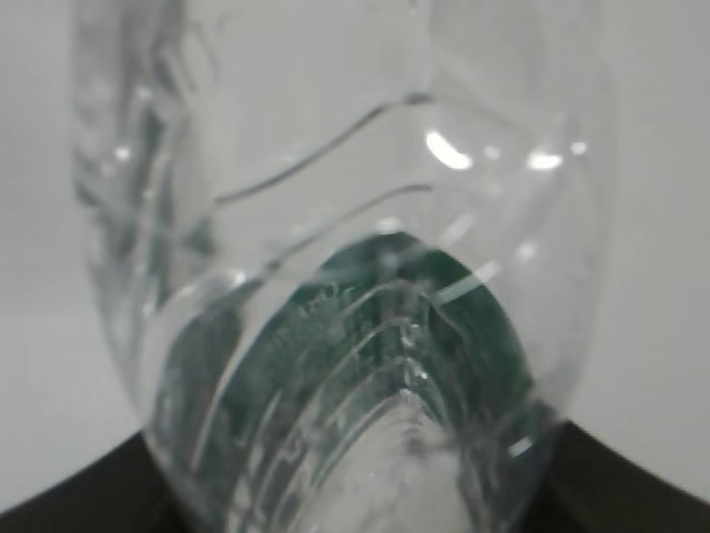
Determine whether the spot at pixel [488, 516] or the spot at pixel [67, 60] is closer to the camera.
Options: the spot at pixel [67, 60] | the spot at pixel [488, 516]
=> the spot at pixel [488, 516]
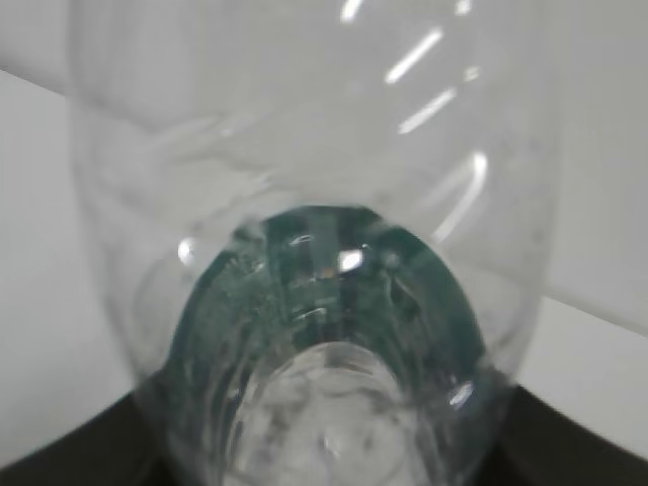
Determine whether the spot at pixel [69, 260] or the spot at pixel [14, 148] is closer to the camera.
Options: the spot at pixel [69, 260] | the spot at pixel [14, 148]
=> the spot at pixel [69, 260]
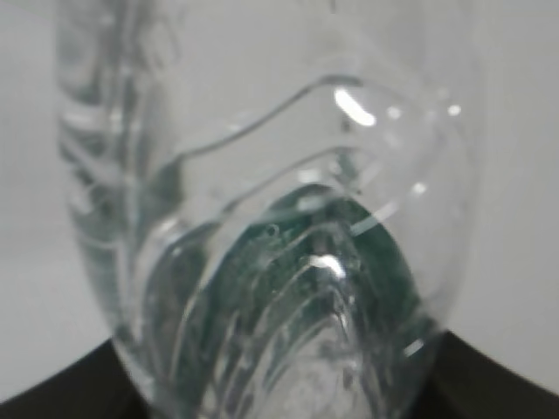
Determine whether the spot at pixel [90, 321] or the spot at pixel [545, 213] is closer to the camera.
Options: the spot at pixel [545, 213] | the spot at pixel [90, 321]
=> the spot at pixel [90, 321]
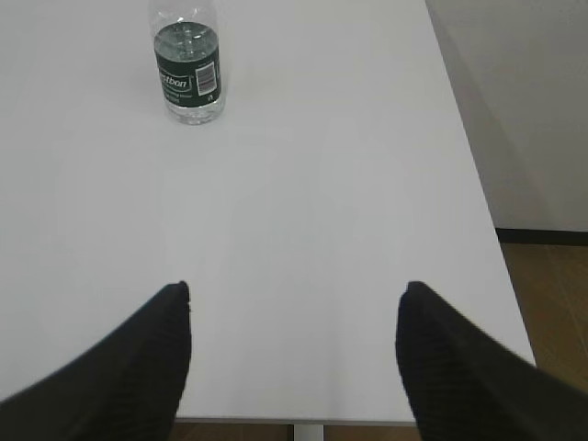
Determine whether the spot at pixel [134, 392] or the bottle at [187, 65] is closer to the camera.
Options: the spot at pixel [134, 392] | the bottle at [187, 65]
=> the spot at pixel [134, 392]
